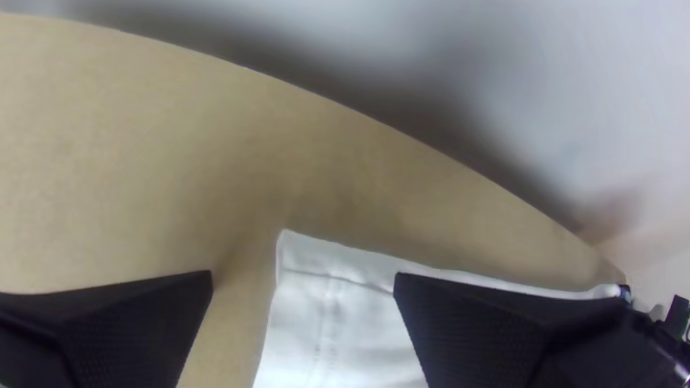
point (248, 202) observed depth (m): 0.133
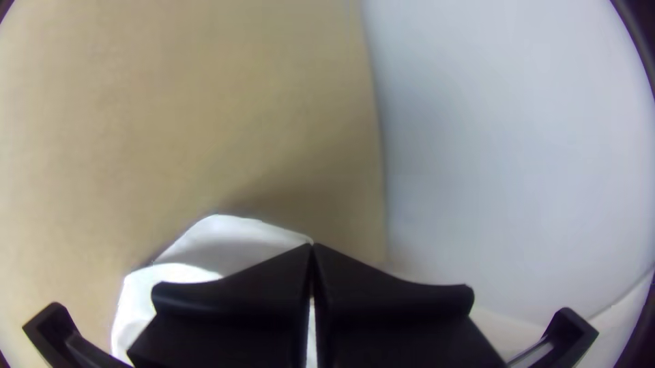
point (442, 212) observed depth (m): 0.648
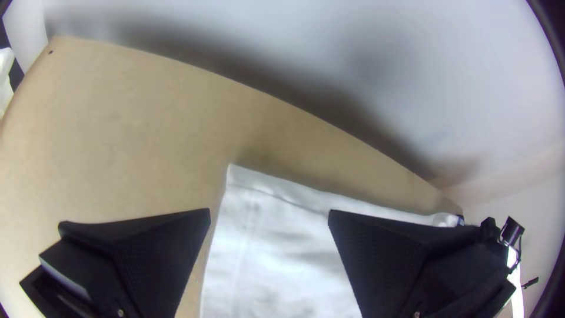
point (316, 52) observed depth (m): 0.323
